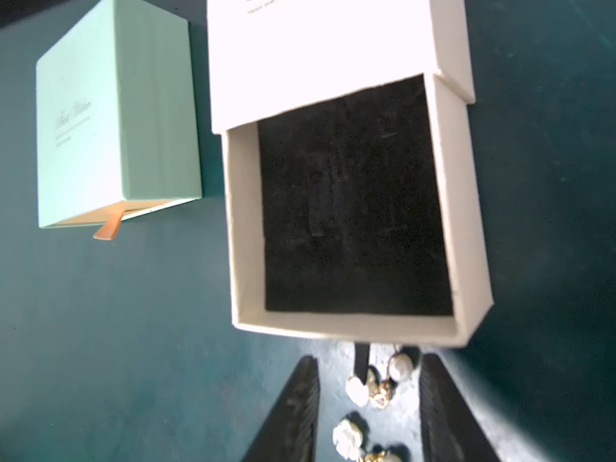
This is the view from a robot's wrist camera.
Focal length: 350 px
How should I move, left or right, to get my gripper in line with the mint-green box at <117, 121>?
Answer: left
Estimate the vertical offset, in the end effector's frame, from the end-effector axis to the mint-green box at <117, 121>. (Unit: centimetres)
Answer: up: 4.2
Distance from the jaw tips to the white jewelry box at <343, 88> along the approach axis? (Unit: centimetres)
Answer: 3.1
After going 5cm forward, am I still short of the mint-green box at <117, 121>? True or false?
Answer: True.
